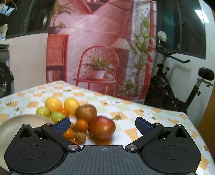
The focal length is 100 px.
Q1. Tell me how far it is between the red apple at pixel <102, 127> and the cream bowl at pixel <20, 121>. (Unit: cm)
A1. About 24.4 cm.

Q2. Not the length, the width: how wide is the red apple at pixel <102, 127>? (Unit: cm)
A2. About 6.3 cm.

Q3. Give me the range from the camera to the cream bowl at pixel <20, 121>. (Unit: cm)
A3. It's 21.4 cm away.

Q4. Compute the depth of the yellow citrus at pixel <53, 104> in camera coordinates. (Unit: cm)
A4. It's about 30.3 cm away.

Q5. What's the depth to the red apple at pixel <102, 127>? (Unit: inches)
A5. Roughly 8.5 in.

